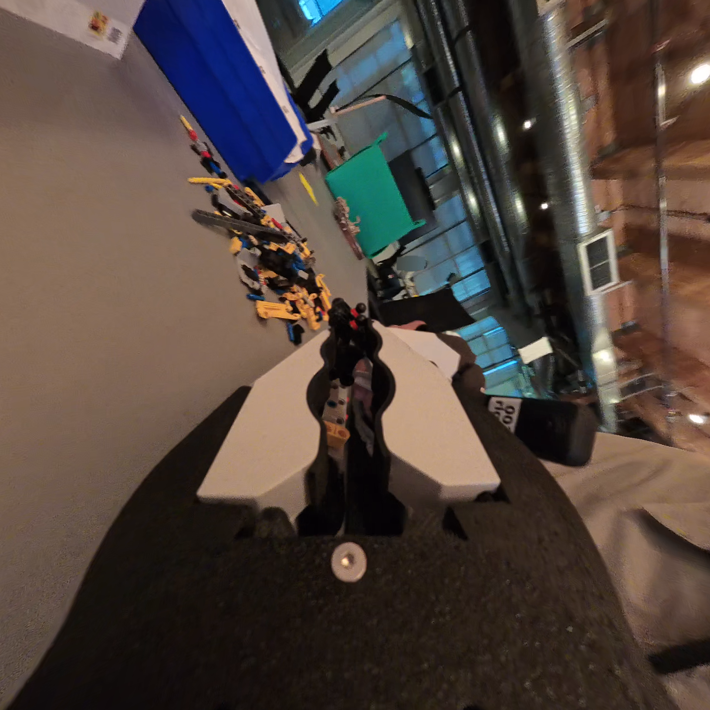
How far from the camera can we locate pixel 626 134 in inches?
124.77

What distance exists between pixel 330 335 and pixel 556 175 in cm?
426.0

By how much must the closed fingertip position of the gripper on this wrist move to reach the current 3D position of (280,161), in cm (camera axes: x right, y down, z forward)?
(-10.0, -24.4, 24.4)

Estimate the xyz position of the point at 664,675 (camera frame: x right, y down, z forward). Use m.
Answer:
(0.228, 0.236, 0.219)

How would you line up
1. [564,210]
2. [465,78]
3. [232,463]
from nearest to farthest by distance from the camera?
[232,463], [564,210], [465,78]

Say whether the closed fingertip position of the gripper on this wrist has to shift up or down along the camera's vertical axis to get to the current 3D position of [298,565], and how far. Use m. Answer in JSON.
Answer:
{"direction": "down", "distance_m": 0.049}

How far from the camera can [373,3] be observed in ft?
16.153

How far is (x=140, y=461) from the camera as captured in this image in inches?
5.89

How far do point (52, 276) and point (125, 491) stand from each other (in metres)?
0.114

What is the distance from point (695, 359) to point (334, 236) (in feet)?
16.187

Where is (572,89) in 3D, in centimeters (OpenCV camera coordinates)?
(194.7, -237.8, 266.6)

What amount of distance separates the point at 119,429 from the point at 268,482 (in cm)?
12.8

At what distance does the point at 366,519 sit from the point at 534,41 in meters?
4.051

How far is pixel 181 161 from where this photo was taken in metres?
0.307

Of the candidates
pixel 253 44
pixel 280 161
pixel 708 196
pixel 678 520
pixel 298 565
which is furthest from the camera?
pixel 708 196

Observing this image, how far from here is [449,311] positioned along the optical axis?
139.6cm

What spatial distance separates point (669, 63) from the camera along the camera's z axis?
97.74 inches

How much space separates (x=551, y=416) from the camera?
0.704 ft

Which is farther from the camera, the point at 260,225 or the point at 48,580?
the point at 260,225

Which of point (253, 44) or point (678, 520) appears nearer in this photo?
point (678, 520)

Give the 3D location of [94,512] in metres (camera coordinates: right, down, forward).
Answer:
(-0.110, 0.066, 0.125)

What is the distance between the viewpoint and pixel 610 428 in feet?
15.000

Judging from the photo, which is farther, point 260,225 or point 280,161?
point 280,161

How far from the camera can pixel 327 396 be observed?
0.354 ft

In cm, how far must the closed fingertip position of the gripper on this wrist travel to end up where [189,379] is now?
12.3

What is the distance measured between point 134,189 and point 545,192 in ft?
18.099

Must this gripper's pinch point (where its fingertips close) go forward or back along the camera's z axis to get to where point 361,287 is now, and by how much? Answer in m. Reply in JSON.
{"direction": "forward", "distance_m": 0.796}
